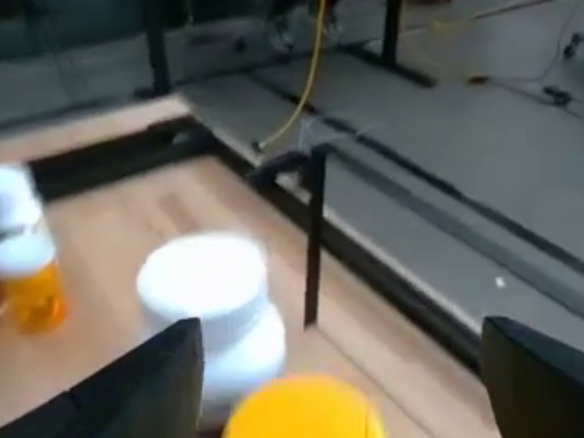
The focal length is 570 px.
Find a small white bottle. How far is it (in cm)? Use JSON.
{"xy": [4, 201], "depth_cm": 42.3}
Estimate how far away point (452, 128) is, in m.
2.51
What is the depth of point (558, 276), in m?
1.69
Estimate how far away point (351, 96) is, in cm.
281.4
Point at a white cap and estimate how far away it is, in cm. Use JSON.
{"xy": [203, 274], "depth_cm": 21.7}
